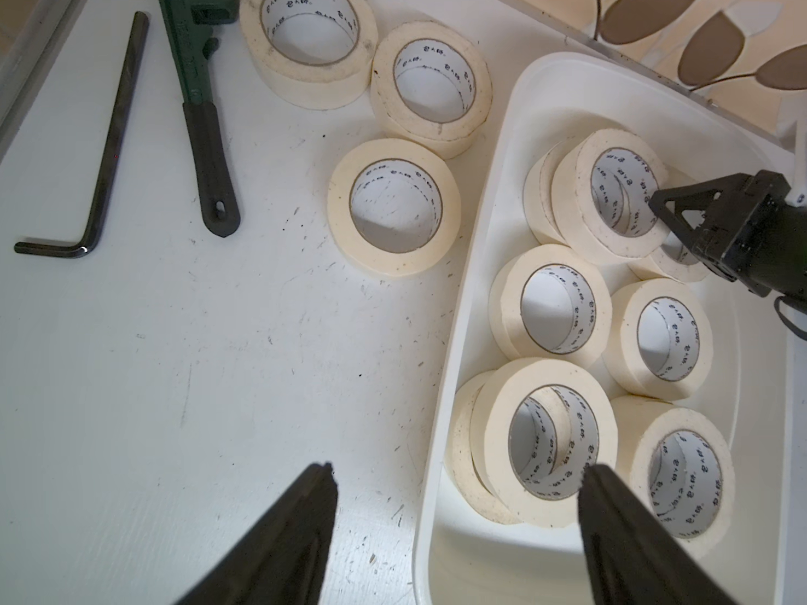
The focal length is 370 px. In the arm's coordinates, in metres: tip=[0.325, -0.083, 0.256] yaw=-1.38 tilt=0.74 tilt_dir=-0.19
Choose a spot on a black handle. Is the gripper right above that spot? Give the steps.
Black handle: at (222, 218)
Where the gripper would land: (371, 394)
Gap right in the image ~ -0.128 m
Gap up in the image ~ 0.135 m
Image right, in the arm's axes = (cos(yaw), sin(yaw)) = (cos(-1.38), sin(-1.38)) = (0.190, -0.982)
Image up, in the arm's axes = (-sin(yaw), cos(yaw)) = (0.982, 0.190)
Move = gap right * image right + gap up * image up = -0.128 * (0.190, -0.982) + 0.135 * (0.982, 0.190) = (0.108, 0.151) m
Target = tip + move = (0.325, -0.083) + (0.108, 0.151) = (0.433, 0.068) m
Distance to move = sqrt(0.108**2 + 0.151**2) = 0.186 m
Lined up (within 0.02 m)? 0.186 >= 0.02, so no
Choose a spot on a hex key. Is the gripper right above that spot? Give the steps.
Hex key: at (76, 250)
Where the gripper would land: (371, 394)
Gap right in the image ~ -0.220 m
Gap up in the image ~ 0.102 m
Image right, in the arm's axes = (cos(yaw), sin(yaw)) = (cos(-1.38), sin(-1.38)) = (0.190, -0.982)
Image up, in the arm's axes = (-sin(yaw), cos(yaw)) = (0.982, 0.190)
Move = gap right * image right + gap up * image up = -0.220 * (0.190, -0.982) + 0.102 * (0.982, 0.190) = (0.058, 0.235) m
Target = tip + move = (0.325, -0.083) + (0.058, 0.235) = (0.383, 0.152) m
Distance to move = sqrt(0.058**2 + 0.235**2) = 0.242 m
Lined up (within 0.02 m)? 0.242 >= 0.02, so no
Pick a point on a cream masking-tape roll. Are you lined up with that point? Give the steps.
Cream masking-tape roll: at (299, 73)
Where the gripper would land: (371, 394)
Gap right in the image ~ -0.075 m
Gap up in the image ~ 0.250 m
Image right, in the arm's axes = (cos(yaw), sin(yaw)) = (cos(-1.38), sin(-1.38)) = (0.190, -0.982)
Image up, in the arm's axes = (-sin(yaw), cos(yaw)) = (0.982, 0.190)
Move = gap right * image right + gap up * image up = -0.075 * (0.190, -0.982) + 0.250 * (0.982, 0.190) = (0.231, 0.121) m
Target = tip + move = (0.325, -0.083) + (0.231, 0.121) = (0.556, 0.038) m
Distance to move = sqrt(0.231**2 + 0.121**2) = 0.261 m
Lined up (within 0.02 m)? 0.261 >= 0.02, so no
